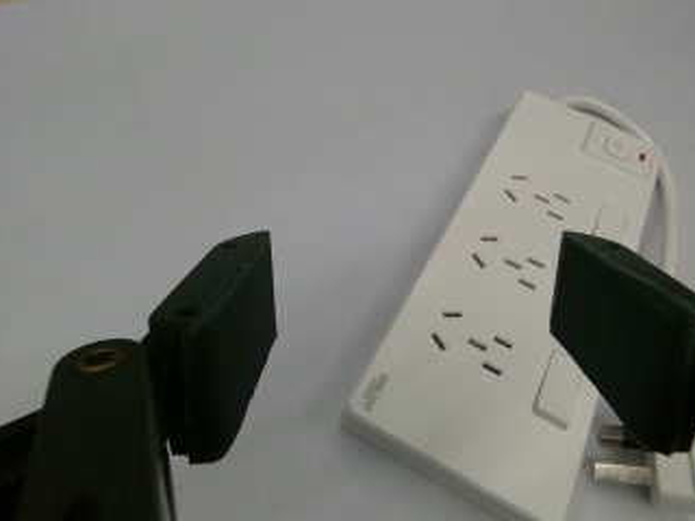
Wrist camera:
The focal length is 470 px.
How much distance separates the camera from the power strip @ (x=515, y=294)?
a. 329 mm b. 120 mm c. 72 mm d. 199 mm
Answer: d.
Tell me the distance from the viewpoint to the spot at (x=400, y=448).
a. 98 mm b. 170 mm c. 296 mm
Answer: b.
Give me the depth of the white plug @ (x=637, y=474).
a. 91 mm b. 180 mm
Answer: b.
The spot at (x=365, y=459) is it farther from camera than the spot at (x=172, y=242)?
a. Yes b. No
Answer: b.
